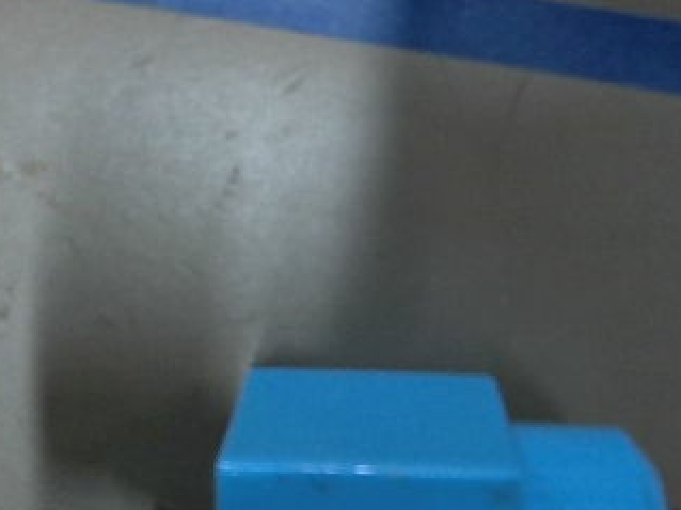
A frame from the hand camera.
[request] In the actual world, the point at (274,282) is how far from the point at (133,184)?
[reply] Measured point to point, the point at (274,282) and the point at (133,184) are 2.5 cm apart.
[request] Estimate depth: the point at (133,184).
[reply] The distance between the lens and the point at (133,184) is 14.4 cm.
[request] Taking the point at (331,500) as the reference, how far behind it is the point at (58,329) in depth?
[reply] The depth gap between the point at (331,500) and the farther point at (58,329) is 2.9 cm.
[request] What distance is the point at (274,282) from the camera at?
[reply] From where the picture was taken, the point at (274,282) is about 14.8 cm away.
